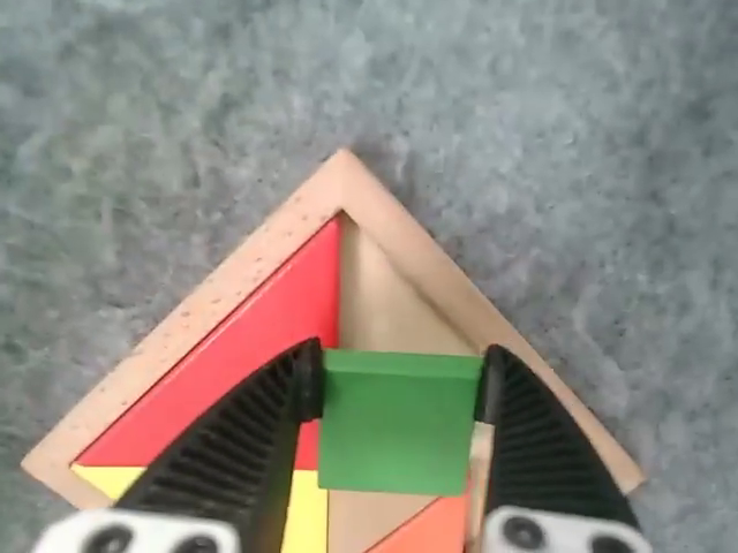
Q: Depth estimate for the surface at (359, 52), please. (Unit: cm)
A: 11.9cm
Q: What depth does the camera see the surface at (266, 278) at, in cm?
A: 13.0cm
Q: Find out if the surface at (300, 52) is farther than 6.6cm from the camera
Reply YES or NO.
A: YES
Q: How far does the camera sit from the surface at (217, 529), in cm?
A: 7.3cm
